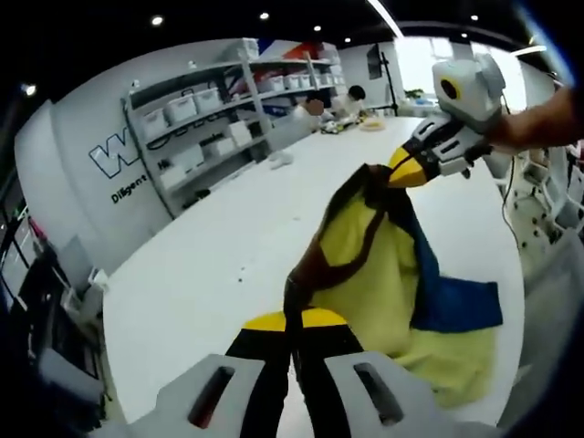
Relative to the camera, the white table at (210, 255) sits at a depth of 49.3 cm.
The vector from pixel (205, 172) to the white table at (210, 255) has a length of 208.9 cm.
The scene depth at pixel (185, 100) is 143.7 cm.
The estimated depth of pixel (197, 288) from the camera is 40.0 cm.
